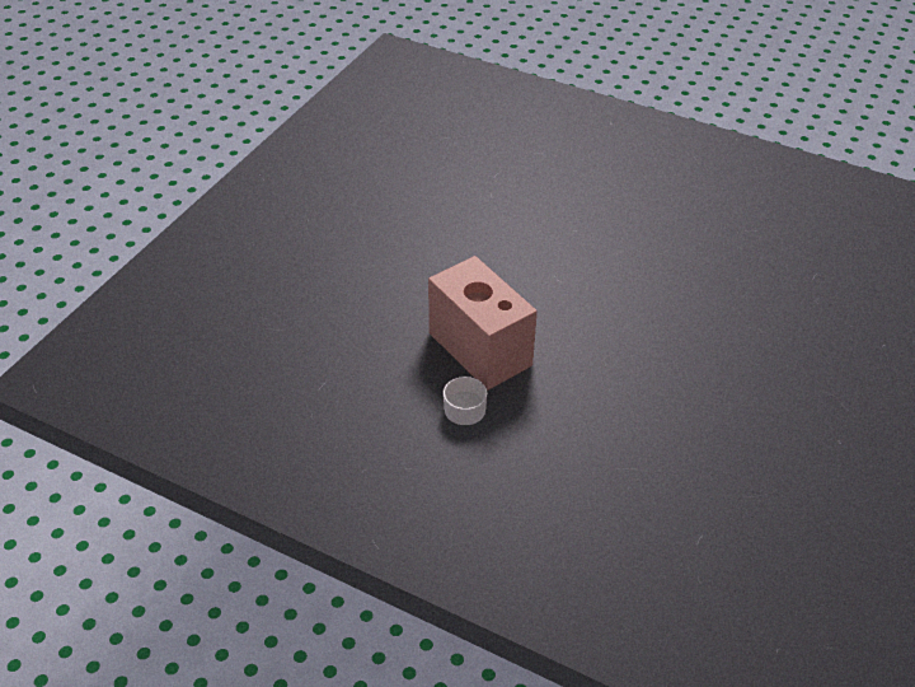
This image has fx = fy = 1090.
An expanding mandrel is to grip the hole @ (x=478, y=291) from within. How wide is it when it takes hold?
1 in
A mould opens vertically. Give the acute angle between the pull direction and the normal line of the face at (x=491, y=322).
0 deg
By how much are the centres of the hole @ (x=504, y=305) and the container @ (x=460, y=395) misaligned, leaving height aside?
3 in
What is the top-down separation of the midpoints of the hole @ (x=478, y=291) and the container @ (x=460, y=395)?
3 in
